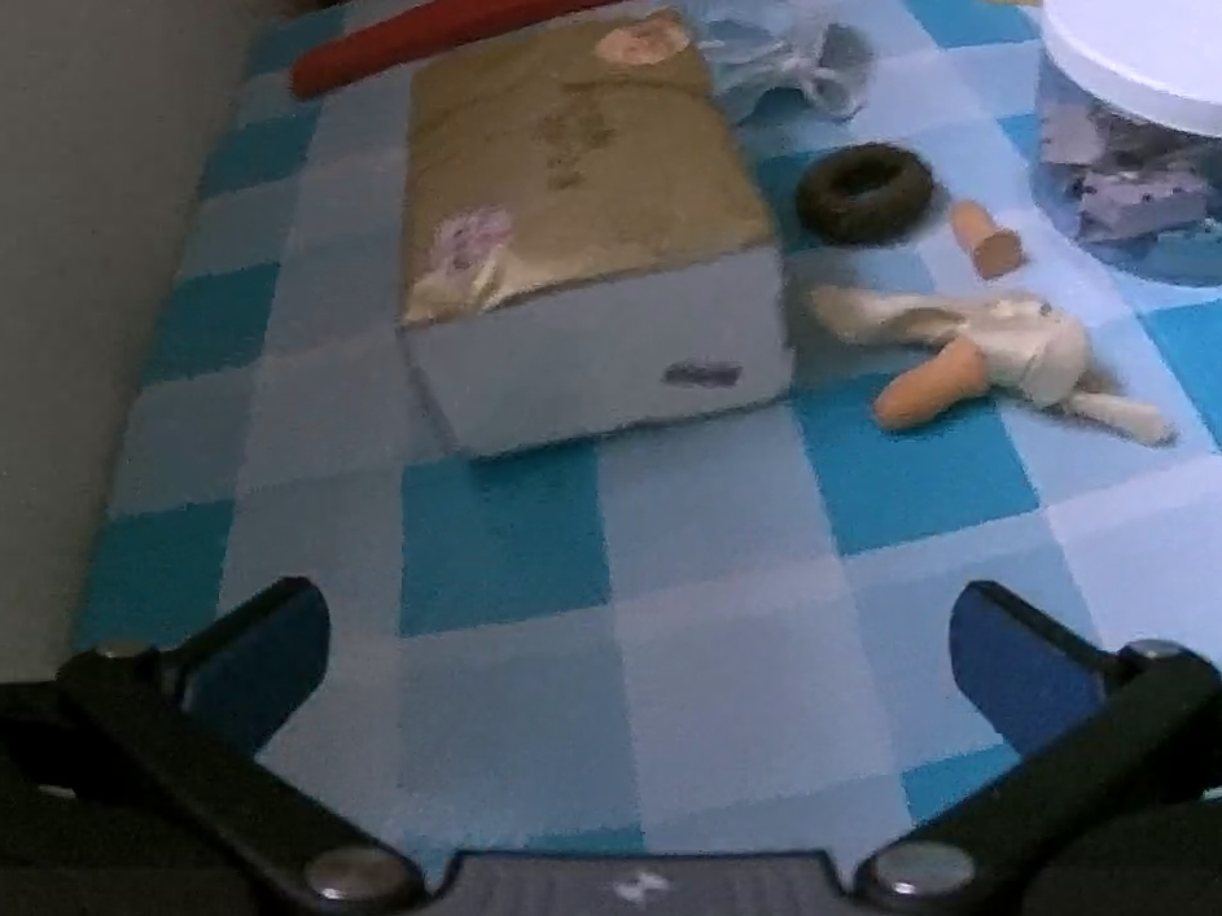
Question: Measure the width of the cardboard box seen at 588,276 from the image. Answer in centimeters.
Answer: About 9.1 centimeters.

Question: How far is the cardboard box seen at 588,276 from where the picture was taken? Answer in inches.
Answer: I'd say 9.0 inches.

